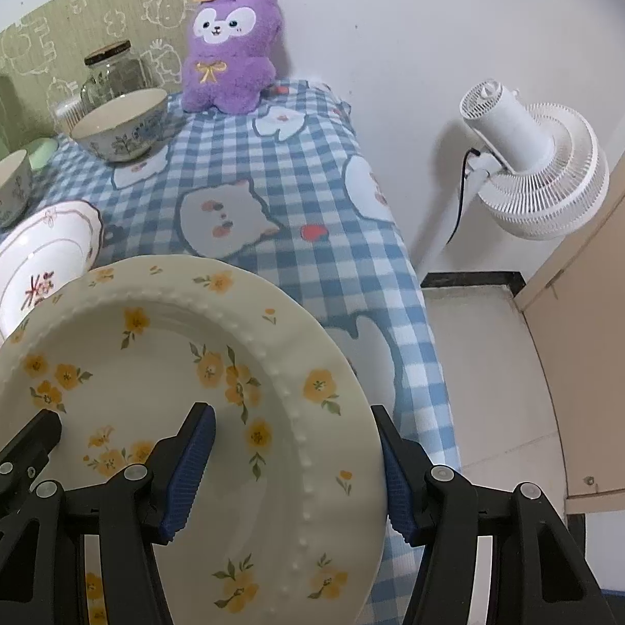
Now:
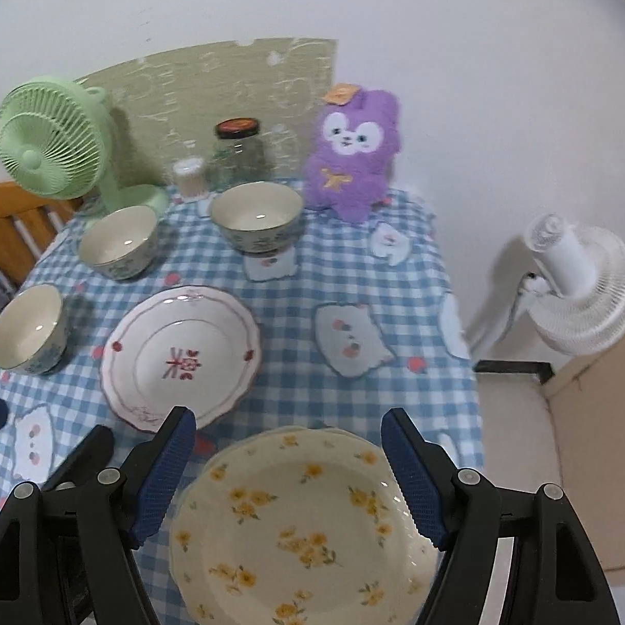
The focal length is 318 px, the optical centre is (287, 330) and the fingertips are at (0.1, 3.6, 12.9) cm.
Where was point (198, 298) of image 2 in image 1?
[54, 216]
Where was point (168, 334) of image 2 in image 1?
[30, 265]
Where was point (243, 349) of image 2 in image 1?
[87, 252]
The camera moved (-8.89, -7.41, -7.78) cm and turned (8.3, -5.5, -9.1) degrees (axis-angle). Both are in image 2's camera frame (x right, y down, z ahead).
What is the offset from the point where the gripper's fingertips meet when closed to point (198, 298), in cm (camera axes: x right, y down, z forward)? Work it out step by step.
Same point in image 1: (54, 216)
Lens distortion: too large to triangulate
Depth by eye ≈ 35.5 cm
Right of the camera ≈ -10.3 cm
Down from the camera ≈ -3.7 cm
Offset = (right, down, depth) - fingertips = (-10.3, -3.7, 35.5) - (0.1, 3.6, 12.9) = (-10.4, -7.3, 22.6) cm
Would closing now pinch that exact spot? no
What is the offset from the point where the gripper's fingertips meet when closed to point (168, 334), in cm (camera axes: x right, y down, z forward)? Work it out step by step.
Same point in image 1: (30, 265)
Lens distortion: too large to triangulate
Depth by eye ≈ 35.1 cm
Right of the camera ≈ -13.8 cm
Down from the camera ≈ 0.5 cm
Offset = (right, down, depth) - fingertips = (-13.8, 0.5, 35.1) - (0.1, 3.6, 12.9) = (-13.9, -3.1, 22.2) cm
Would closing now pinch that exact spot? no
